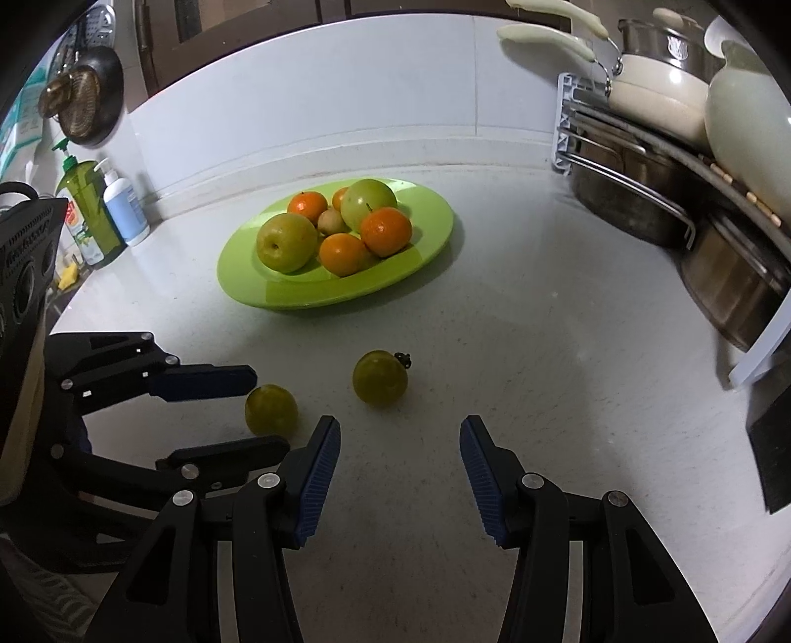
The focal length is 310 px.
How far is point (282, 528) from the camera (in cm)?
6.1
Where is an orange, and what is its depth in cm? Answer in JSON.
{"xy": [385, 231], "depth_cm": 21.3}
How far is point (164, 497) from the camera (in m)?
0.071
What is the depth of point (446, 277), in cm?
22.6
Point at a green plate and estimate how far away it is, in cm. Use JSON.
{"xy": [242, 275], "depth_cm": 23.0}
